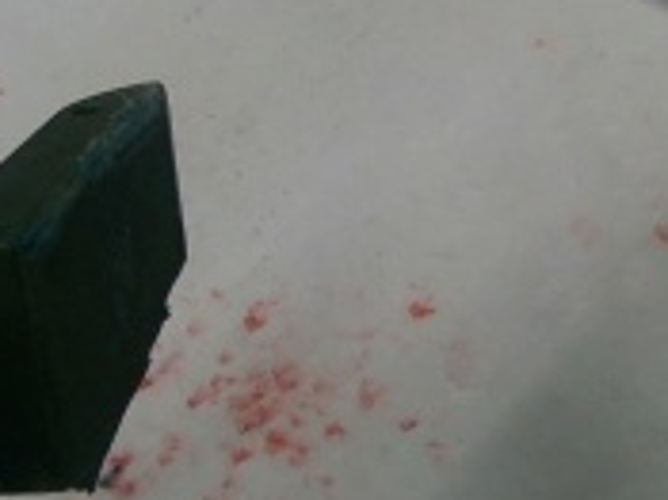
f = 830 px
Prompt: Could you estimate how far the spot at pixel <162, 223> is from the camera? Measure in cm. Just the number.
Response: 10.7

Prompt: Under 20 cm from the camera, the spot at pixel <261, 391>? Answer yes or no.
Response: Yes.

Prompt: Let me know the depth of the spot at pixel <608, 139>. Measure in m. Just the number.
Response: 0.155

